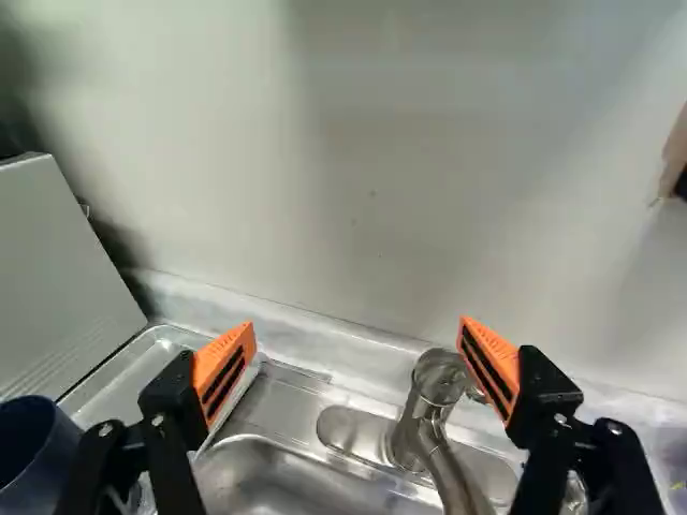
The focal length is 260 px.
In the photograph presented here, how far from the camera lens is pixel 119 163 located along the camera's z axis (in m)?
0.359

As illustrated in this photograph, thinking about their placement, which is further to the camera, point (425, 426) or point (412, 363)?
point (412, 363)

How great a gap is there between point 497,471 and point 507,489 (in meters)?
0.019

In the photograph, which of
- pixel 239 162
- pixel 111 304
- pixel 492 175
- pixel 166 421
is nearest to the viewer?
pixel 166 421

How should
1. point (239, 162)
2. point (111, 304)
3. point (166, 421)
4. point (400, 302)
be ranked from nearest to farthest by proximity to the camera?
point (166, 421) < point (239, 162) < point (400, 302) < point (111, 304)

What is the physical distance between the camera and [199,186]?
1.113 feet

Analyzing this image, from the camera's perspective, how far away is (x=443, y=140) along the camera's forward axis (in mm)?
228

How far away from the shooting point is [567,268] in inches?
10.16

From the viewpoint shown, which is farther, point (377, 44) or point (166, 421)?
point (377, 44)

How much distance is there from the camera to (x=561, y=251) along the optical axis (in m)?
0.250

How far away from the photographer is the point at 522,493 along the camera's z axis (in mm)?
79

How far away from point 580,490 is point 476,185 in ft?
1.167

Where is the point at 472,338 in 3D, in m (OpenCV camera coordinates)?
(0.072, 0.042, 0.154)

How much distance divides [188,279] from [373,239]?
361 millimetres

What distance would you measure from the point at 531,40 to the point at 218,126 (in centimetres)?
29.8

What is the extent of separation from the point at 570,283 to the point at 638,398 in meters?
0.200

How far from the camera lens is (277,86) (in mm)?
244

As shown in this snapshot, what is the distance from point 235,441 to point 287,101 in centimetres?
42.6

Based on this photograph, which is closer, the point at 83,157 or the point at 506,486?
the point at 506,486

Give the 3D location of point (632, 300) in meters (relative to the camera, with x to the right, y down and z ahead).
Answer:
(0.287, 0.033, 0.255)

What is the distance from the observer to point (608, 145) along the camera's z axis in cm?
19.5

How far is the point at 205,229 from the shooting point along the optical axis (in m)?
0.381

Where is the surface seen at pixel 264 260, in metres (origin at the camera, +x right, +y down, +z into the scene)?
(-0.131, -0.013, 0.380)
